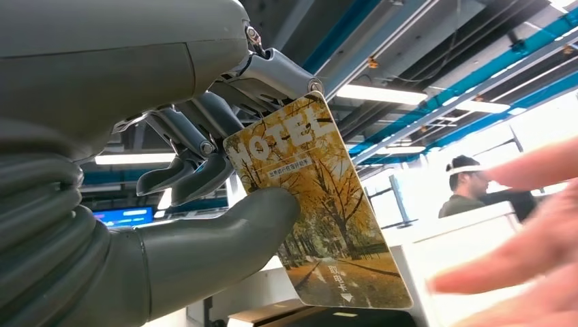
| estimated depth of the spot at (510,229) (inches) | 15.1 |
